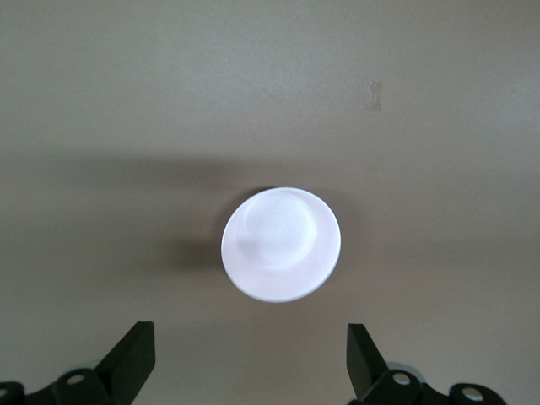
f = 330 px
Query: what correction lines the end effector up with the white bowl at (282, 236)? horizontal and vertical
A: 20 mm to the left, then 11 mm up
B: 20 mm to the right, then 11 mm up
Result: B: 20 mm to the right, then 11 mm up
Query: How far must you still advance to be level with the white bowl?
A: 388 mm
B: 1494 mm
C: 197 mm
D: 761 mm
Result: C: 197 mm
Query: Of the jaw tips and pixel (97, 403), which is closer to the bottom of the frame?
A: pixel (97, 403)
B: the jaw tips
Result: A: pixel (97, 403)
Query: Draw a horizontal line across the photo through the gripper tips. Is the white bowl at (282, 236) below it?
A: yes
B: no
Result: B: no
